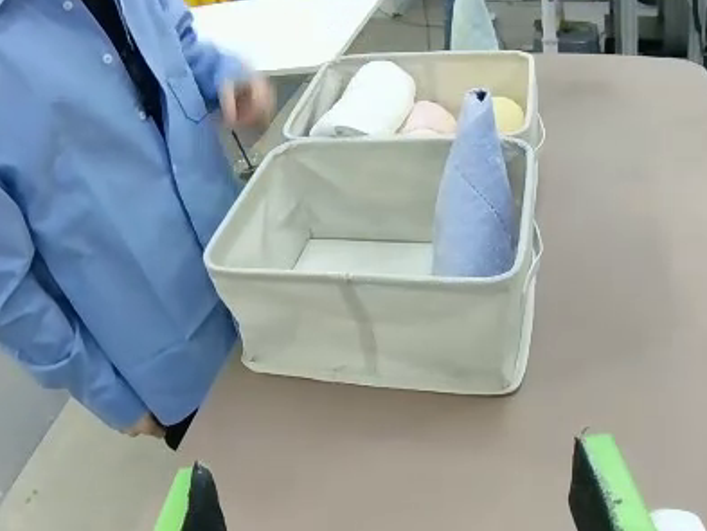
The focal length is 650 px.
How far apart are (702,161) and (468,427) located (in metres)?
0.535

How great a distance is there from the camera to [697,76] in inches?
38.87

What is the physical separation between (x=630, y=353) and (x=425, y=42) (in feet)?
10.455

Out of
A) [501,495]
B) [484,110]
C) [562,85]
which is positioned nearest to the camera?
[501,495]

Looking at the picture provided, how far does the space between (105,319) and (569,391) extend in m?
0.433

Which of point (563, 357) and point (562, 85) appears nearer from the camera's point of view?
point (563, 357)

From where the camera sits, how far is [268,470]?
549mm

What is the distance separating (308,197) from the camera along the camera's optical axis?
0.749m

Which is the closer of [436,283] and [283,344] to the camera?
[436,283]

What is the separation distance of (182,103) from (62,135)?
0.468 feet

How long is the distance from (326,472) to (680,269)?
0.434m

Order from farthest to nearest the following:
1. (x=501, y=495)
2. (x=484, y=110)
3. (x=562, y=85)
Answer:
(x=562, y=85)
(x=484, y=110)
(x=501, y=495)

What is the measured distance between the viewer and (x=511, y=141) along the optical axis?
635 millimetres

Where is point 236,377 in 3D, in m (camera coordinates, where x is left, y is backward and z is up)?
(0.116, -0.638, -0.111)

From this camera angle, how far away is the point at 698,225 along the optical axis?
70.3 centimetres

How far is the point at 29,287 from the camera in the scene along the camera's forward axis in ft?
1.720

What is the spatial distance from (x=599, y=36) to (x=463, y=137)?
7.980ft

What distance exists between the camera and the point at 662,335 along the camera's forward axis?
1.940ft

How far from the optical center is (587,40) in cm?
258.6

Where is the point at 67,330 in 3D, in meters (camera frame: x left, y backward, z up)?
(0.263, -0.559, -0.059)

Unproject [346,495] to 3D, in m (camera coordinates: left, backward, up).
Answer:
(0.005, -0.518, -0.191)

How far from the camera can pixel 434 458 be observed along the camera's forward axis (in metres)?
0.535

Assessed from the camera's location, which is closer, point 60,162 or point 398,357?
point 60,162
